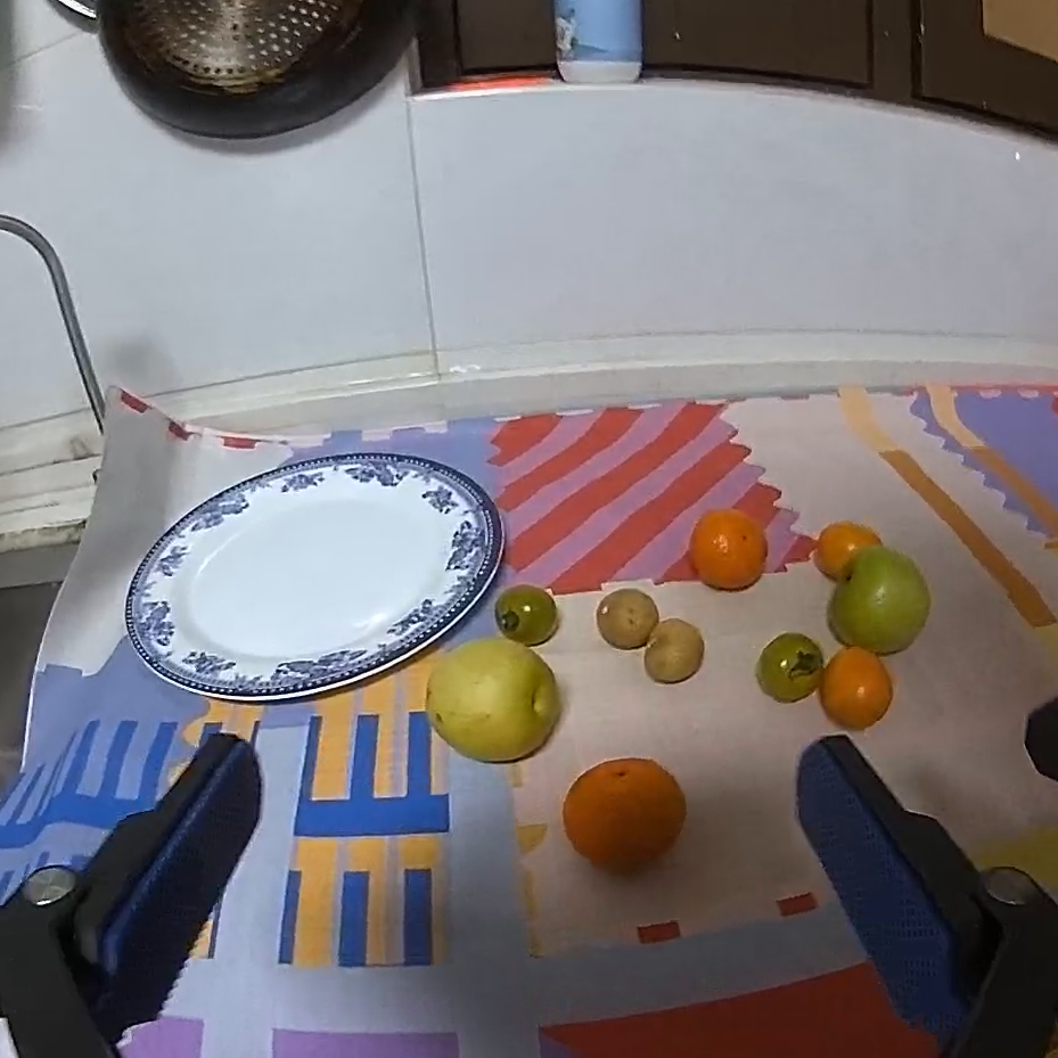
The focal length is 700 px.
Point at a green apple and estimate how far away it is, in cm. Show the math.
Location: (494, 700)
Edges: (431, 724), (553, 677)
Apparent size = sqrt((553 - 431)^2 + (724 - 677)^2) = 131 px
Physical size: about 5.0 cm
Distance = focal length * physical size / apparent size = 700 * 5.0 / 131 = 26.7 cm
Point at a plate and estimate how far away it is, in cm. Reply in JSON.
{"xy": [311, 572], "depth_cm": 38.6}
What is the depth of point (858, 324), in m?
0.500
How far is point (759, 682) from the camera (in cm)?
29.1
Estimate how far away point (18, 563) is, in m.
0.450
